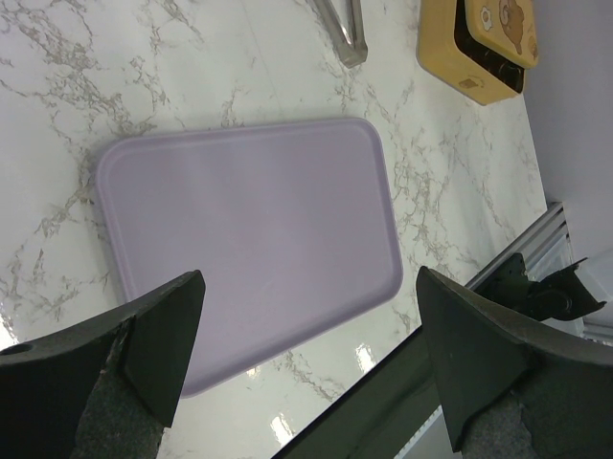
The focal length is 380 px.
i need the depth for the surface at (138,137)
A. 11.8 inches
B. 18.7 inches
C. 7.5 inches
-> A. 11.8 inches
Camera-to-surface at (237,163) range?
A. 21.8 inches
B. 13.9 inches
-> B. 13.9 inches
Quick one: the surface at (27,396) or the surface at (405,180), which is farther out from the camera?
A. the surface at (405,180)
B. the surface at (27,396)
-> A. the surface at (405,180)
farther from camera: the surface at (540,429) or the surface at (569,311)?
A. the surface at (569,311)
B. the surface at (540,429)
-> A. the surface at (569,311)
i need the depth for the surface at (14,335)
A. 10.3 inches
B. 16.5 inches
C. 6.4 inches
-> A. 10.3 inches
How far is the surface at (14,335) from the surface at (405,180)?
A. 16.9 inches
B. 104.7 inches
C. 31.0 inches
D. 57.0 inches
-> A. 16.9 inches
need distance the surface at (237,163) to the surface at (540,429)
A. 8.1 inches
B. 12.7 inches
-> B. 12.7 inches
